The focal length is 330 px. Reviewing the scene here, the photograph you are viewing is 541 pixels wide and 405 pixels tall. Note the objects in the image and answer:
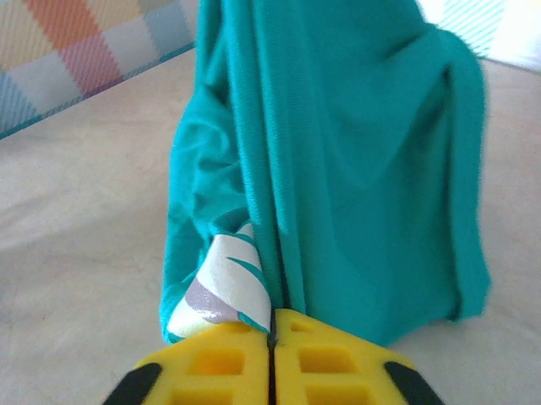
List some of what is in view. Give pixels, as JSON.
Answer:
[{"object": "t-shirt", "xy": [355, 151]}]

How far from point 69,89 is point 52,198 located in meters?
0.307

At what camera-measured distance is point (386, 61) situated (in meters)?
0.136

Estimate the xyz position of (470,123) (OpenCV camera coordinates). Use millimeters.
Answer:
(98, -39, 159)

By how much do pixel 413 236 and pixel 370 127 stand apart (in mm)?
82

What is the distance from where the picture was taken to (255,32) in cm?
7.8

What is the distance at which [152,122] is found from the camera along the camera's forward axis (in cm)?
51.8

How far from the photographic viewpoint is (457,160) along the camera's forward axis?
0.168 metres

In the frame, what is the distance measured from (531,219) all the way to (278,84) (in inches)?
13.08

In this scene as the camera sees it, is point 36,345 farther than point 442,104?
Yes

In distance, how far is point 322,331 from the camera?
0.250 feet

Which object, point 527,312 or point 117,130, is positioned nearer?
point 527,312

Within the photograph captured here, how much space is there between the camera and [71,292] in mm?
333

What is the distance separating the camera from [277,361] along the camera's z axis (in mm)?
65

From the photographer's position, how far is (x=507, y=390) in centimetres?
22.3

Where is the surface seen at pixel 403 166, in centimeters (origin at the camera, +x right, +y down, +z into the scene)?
(6.9, -1.9, 16.7)

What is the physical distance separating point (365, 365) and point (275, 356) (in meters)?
0.017

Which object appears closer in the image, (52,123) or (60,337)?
(60,337)
